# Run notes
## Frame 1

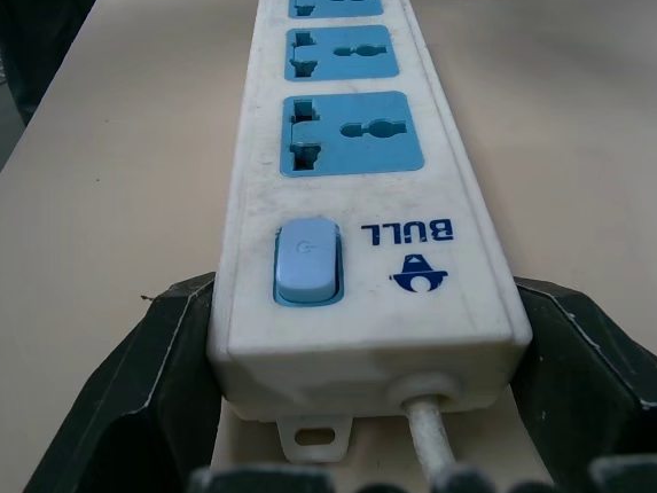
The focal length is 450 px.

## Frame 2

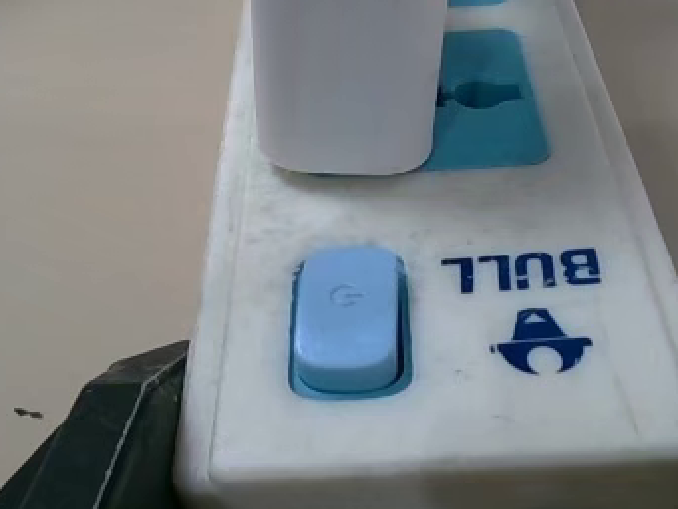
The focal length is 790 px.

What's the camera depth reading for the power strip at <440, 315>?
83 millimetres
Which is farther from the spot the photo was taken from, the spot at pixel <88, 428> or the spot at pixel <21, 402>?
the spot at pixel <21, 402>
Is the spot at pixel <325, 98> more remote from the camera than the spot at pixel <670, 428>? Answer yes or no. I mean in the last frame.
yes
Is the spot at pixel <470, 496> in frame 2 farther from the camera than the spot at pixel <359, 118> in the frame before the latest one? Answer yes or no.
no
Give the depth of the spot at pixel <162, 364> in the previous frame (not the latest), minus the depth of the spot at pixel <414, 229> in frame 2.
-29 millimetres
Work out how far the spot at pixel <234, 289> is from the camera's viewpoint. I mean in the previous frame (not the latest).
78 millimetres
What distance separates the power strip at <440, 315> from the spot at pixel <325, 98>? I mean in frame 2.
29 millimetres
